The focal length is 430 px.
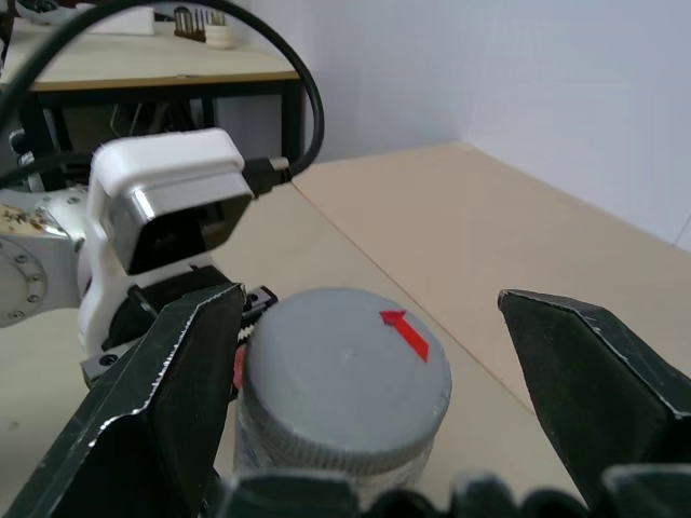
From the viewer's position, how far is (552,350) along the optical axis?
0.264 feet

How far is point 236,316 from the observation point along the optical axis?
0.105m

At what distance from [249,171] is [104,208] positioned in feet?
0.178

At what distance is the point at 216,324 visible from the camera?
85 mm

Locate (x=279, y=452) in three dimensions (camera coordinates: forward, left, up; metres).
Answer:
(0.088, 0.012, -0.040)

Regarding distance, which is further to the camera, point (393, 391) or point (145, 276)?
point (145, 276)

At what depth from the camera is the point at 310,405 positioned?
0.289ft

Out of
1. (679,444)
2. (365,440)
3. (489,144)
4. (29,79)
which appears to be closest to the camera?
(679,444)

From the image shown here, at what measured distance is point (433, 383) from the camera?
3.73 inches

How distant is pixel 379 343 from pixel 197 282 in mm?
95

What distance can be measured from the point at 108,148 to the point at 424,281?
35.2 centimetres

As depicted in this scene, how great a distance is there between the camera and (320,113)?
0.202 m

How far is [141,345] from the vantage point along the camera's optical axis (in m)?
0.067

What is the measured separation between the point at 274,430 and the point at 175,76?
1.052 m

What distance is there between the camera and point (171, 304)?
0.258 feet

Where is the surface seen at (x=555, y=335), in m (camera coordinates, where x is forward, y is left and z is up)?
(0.080, -0.041, -0.014)

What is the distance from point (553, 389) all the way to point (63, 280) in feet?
0.692

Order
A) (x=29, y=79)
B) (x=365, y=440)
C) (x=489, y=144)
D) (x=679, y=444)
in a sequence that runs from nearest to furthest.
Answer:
(x=679, y=444), (x=365, y=440), (x=29, y=79), (x=489, y=144)

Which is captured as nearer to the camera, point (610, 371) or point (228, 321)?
point (610, 371)

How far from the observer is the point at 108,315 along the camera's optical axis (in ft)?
0.531

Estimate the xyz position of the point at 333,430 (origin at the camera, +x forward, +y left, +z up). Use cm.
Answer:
(8.4, 0.1, -3.4)

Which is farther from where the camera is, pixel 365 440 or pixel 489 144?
pixel 489 144
